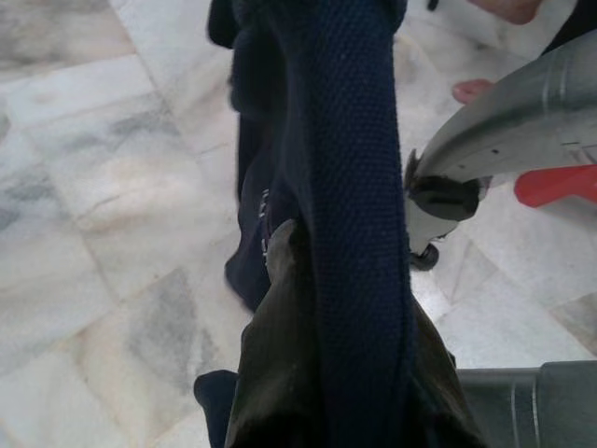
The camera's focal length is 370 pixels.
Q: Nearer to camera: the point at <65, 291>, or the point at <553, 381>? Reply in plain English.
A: I'd say the point at <553, 381>.
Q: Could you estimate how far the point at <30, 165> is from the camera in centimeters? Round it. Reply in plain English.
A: Roughly 79 centimeters from the viewpoint.
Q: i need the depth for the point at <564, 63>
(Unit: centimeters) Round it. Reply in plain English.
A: The depth is 28 centimeters.
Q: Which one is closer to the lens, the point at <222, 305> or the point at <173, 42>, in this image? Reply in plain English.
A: The point at <222, 305> is closest.
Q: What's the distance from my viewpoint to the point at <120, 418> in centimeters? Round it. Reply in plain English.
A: It's 68 centimeters away.
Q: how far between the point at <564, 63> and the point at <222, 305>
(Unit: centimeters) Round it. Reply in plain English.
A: Around 65 centimeters, point to point.
